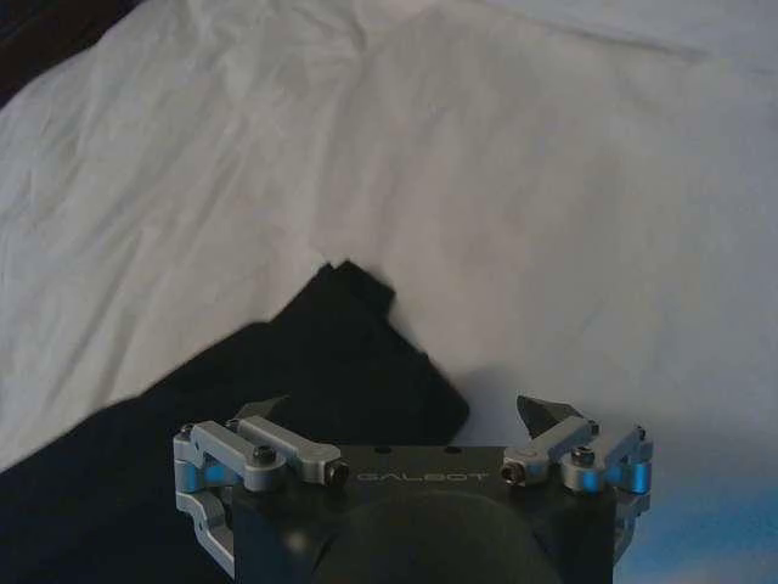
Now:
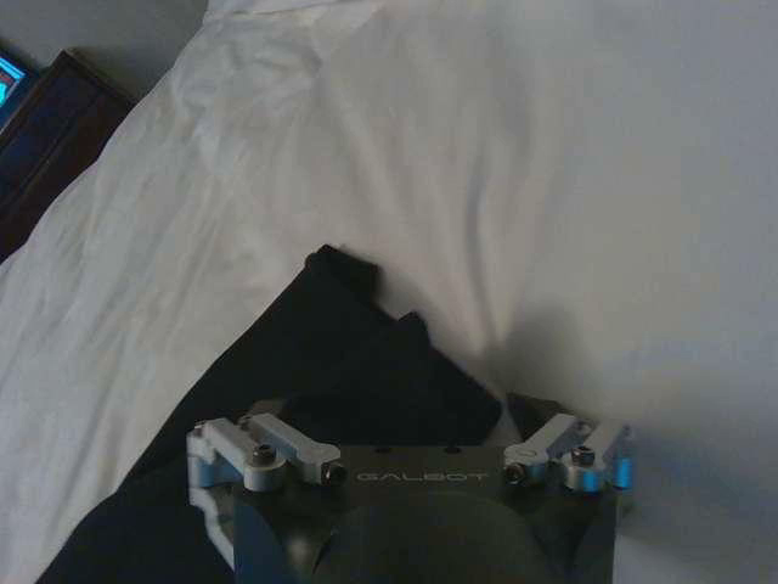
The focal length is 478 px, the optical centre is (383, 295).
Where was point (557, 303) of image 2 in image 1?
[541, 294]
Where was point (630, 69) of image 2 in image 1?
[629, 137]
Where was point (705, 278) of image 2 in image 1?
[643, 298]
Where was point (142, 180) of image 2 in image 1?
[156, 92]
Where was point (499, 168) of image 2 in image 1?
[516, 183]
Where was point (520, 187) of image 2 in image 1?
[530, 203]
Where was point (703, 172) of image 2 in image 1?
[659, 227]
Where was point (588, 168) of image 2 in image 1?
[584, 202]
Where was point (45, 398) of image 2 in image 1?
[42, 281]
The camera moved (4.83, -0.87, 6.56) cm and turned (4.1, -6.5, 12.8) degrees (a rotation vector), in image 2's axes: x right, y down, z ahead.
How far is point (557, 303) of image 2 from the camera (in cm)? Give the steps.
Same point in image 1: (541, 294)
Lens distortion: small
Corrected for the turn = (541, 294) rotated by (-4.1, 6.5, -12.8) degrees = (603, 286)
Disparity in x = 603 - 557 = 46 px
Pixels from centre = 603 - 383 = 220 px
Depth = (focal length * move right - pixels from centre * move ahead) / disparity = (478 * 4.83 - 220 * 6.56) / 46 = (2308.74 - 1443.2) / 46 = 865.54 / 46 = 18.8 cm
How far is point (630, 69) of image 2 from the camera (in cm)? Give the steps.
Same point in image 1: (629, 137)
Lens distortion: small
Corrected for the turn = (629, 137) rotated by (-4.1, 6.5, -12.8) degrees = (654, 107)
Disparity in y = 107 - 69 = 38 px
Pixels from centre = 107 - 295 = -188 px
Depth = (focal length * move down - pixels from centre * move ahead) / disparity = (478 * (-0.87) - (-188) * 6.56) / 38 = (-415.86 - (-1233.28)) / 38 = 817.42 / 38 = 21.5 cm
